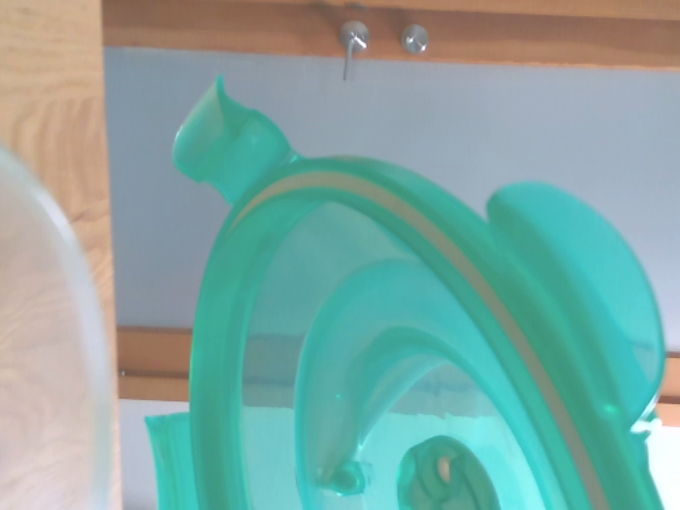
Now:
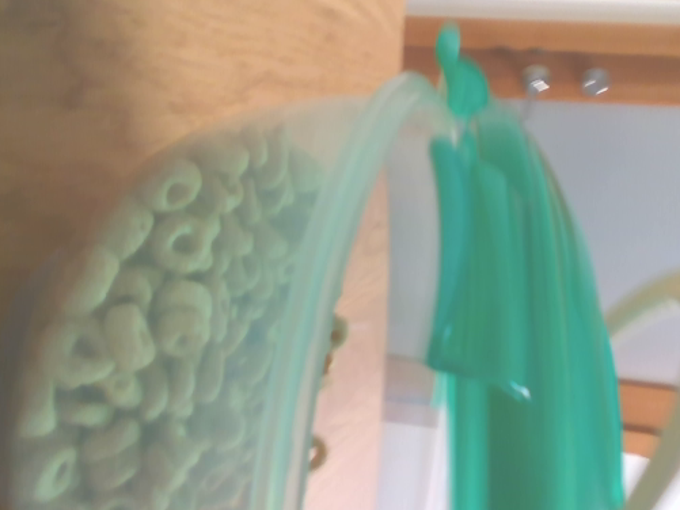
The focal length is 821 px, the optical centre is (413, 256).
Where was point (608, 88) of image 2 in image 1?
[429, 46]
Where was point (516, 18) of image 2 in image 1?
out of view
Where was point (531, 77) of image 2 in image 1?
[350, 35]
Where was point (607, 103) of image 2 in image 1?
[430, 62]
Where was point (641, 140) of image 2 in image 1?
[462, 98]
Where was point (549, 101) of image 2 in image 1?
[369, 59]
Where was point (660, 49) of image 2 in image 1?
[477, 5]
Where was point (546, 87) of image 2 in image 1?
[365, 45]
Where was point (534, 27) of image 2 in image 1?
out of view
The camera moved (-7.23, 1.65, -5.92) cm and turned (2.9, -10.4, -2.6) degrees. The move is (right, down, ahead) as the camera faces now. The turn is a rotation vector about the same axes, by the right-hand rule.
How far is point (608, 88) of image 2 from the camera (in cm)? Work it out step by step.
Match in image 1: (429, 46)
Lens distortion: small
With the camera's turn undone = (429, 46) rotated by (-2.9, 10.4, 2.6) degrees = (588, 90)
Parallax in x = 588 − 608 = -20 px
Pixels from centre = 588 − 413 = 175 px
Depth = (focal length × move right − pixels from centre × move ahead) / parallax = (821 × (-7.23) − 175 × (-5.92)) / (-20) = (-5935.83 − (-1036)) / (-20) = -4899.83 / (-20) = 245.0 cm
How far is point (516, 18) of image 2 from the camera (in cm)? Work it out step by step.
Match in image 1: out of view, so can't triangulate
Depth by eye ≈ 255.4 cm
